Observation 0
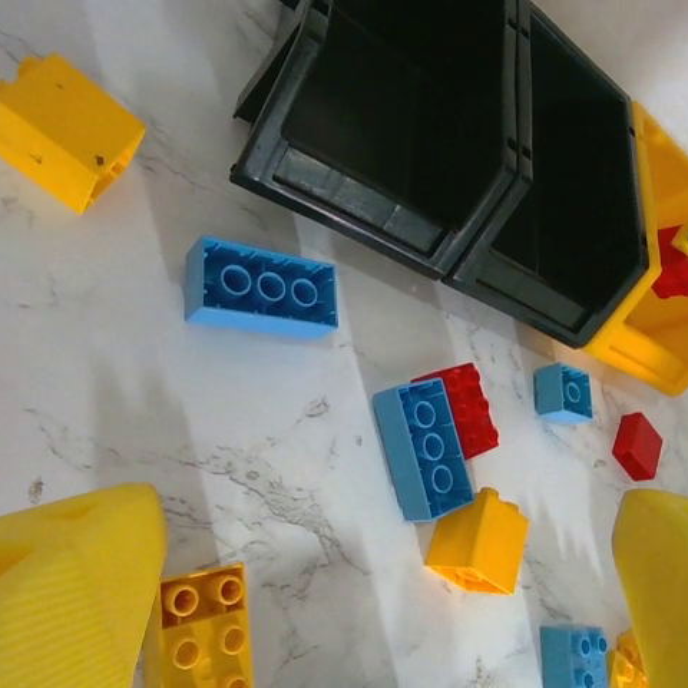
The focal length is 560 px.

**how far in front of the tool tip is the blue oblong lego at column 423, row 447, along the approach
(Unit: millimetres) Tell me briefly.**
Approximately 140 mm.

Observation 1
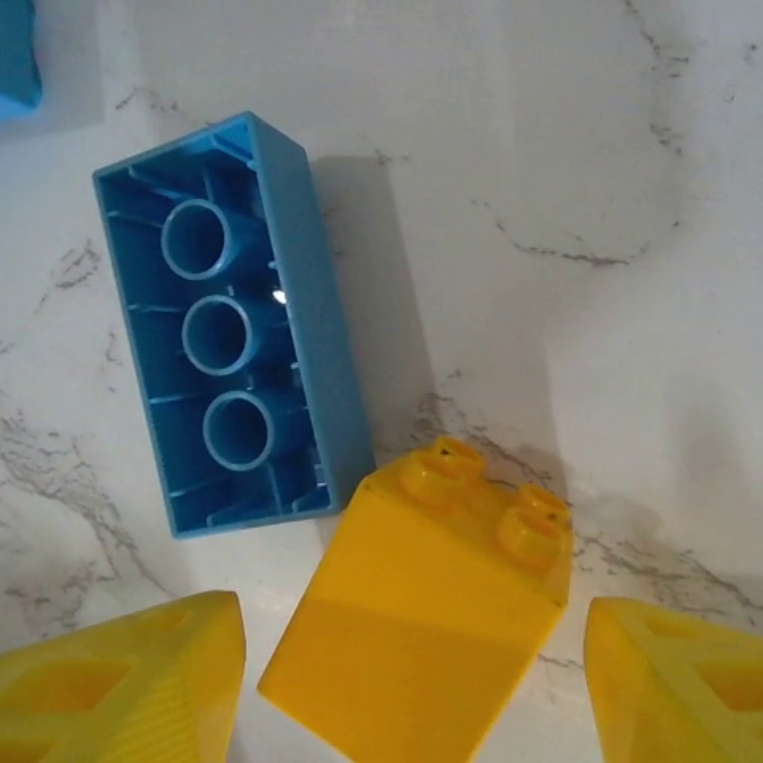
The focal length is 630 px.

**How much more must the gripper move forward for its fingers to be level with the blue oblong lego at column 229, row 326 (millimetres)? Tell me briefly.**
31 mm along the approach axis.

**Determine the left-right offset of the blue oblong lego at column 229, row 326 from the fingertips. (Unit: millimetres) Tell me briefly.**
Approximately 32 mm left.

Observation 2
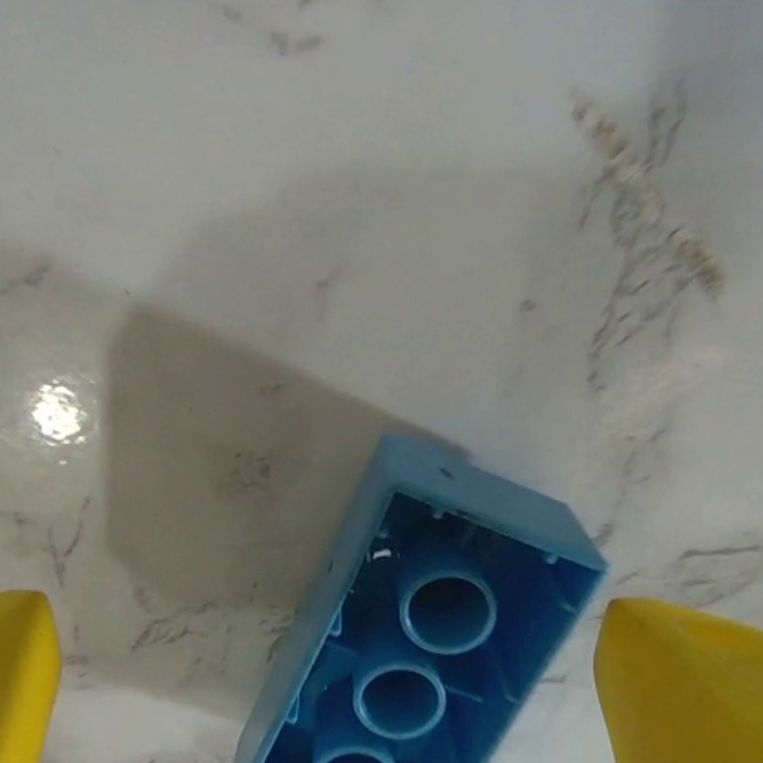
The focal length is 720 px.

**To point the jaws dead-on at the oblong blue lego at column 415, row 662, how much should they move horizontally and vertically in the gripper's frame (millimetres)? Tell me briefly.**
12 mm right and 6 mm down in the tool frame.

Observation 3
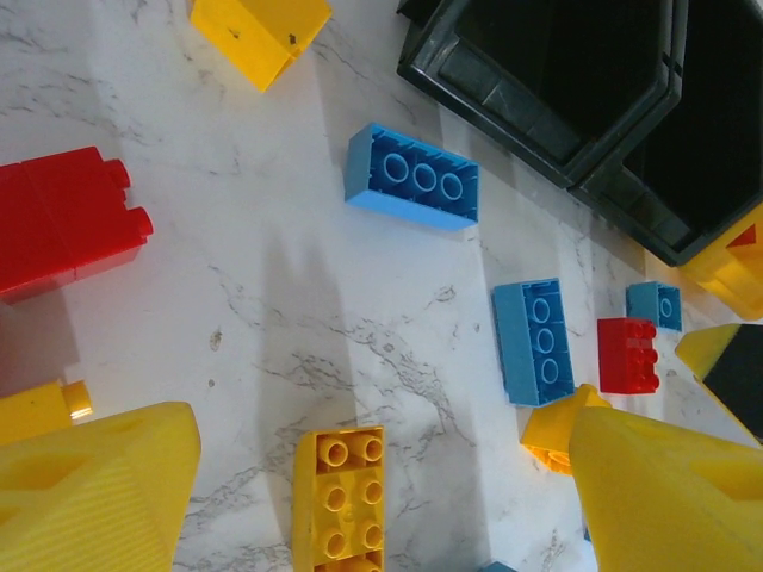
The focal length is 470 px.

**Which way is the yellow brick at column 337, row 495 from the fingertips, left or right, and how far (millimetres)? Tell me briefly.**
Around 17 mm left.

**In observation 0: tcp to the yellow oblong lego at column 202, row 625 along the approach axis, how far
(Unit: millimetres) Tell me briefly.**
About 48 mm, forward only.

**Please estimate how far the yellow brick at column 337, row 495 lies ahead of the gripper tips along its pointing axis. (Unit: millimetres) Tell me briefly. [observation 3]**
About 44 mm along the axis.

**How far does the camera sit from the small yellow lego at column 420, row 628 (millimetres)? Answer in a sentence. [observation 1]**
It's 85 mm away.

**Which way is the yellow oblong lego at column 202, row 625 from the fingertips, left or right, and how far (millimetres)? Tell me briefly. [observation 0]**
Roughly 63 mm left.

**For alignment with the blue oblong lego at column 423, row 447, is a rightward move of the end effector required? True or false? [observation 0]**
True

